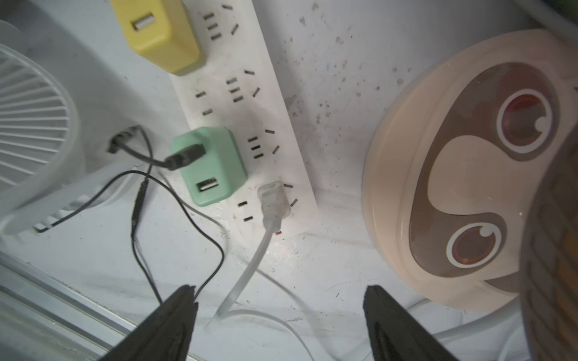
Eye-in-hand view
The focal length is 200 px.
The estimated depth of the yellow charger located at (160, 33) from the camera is 4.2 in.
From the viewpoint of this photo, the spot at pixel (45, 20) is 6.6 in away.
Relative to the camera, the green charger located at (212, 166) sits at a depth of 4.4 in.
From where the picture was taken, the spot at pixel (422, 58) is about 6.6 in away.
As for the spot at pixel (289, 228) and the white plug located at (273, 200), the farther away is the spot at pixel (289, 228).
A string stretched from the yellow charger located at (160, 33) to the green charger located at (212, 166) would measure 2.7 in.
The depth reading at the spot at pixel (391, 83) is 6.8 in.
